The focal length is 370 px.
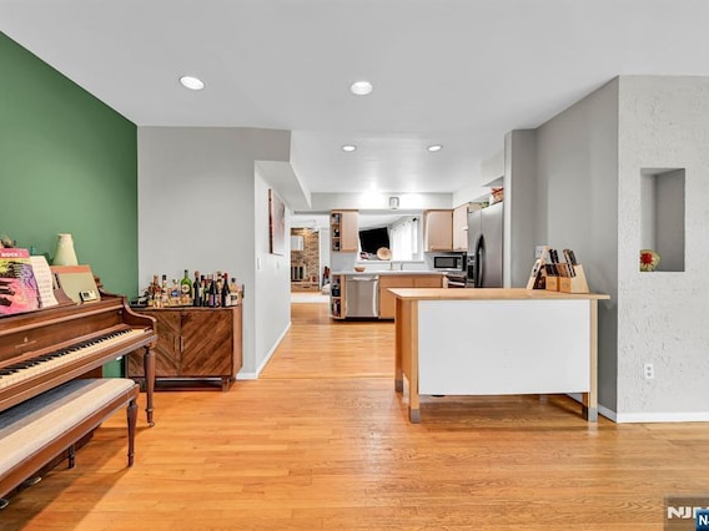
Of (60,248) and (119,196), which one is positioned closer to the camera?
(60,248)

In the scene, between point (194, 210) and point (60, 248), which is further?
point (194, 210)

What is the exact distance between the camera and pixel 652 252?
2.64 meters

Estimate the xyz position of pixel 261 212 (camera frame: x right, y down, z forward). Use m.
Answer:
(-0.94, -0.54, 3.68)

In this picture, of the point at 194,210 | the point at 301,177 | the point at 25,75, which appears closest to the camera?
the point at 25,75

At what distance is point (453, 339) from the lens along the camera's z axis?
8.25 ft

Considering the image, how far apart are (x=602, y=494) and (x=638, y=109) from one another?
7.74 feet

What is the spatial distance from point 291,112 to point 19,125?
175 cm

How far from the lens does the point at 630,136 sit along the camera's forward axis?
2499 millimetres

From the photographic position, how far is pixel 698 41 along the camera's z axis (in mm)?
2157

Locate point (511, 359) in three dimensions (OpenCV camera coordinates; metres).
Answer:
(1.07, 0.64, 2.54)

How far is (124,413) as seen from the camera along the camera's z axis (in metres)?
2.63

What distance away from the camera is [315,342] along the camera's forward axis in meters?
4.94

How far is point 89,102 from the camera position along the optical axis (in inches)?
103

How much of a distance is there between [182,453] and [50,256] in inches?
59.5

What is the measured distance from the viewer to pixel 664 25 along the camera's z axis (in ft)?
6.57

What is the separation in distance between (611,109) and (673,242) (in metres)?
1.03

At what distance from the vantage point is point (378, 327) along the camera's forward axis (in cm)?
607

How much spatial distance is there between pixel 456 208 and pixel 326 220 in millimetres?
4467

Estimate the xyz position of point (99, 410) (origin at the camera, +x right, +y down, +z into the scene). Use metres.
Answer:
(-1.18, 0.67, 1.66)

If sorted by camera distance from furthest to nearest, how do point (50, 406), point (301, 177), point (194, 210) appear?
point (301, 177) > point (194, 210) > point (50, 406)

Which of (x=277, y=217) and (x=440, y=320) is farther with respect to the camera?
(x=277, y=217)

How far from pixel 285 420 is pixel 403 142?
283cm
